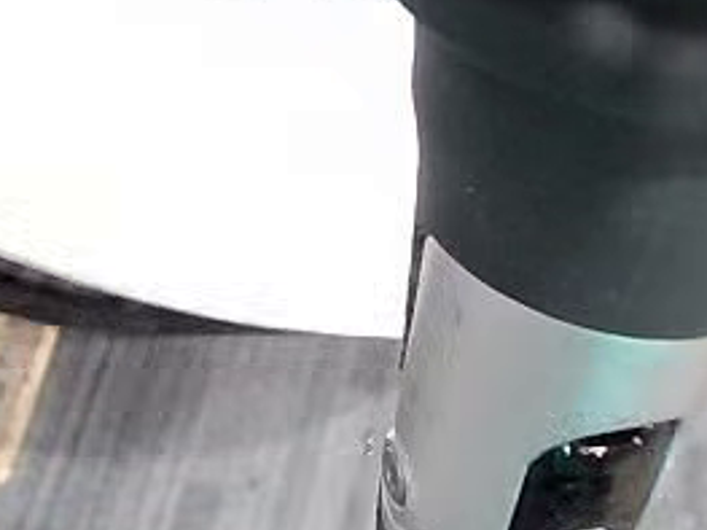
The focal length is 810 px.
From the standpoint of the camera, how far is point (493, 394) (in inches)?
3.77

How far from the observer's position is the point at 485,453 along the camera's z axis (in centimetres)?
10.3

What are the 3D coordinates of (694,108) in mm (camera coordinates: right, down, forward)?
(26, -12, 63)

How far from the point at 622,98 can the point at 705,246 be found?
2.0 cm

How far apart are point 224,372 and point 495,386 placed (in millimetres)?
611

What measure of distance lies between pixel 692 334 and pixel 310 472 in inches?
25.83

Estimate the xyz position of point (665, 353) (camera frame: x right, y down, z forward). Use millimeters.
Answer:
(32, 9, 88)

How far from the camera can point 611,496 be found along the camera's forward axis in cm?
10.4

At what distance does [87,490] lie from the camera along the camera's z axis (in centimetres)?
63.4

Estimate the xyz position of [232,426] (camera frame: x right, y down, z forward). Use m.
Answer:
(-0.101, 0.132, 0.688)

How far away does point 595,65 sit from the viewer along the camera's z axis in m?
0.063

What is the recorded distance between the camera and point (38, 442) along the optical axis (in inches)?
24.53

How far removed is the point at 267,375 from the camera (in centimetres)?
70.6

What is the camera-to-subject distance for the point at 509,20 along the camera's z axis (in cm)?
6.4

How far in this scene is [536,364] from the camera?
0.091 meters
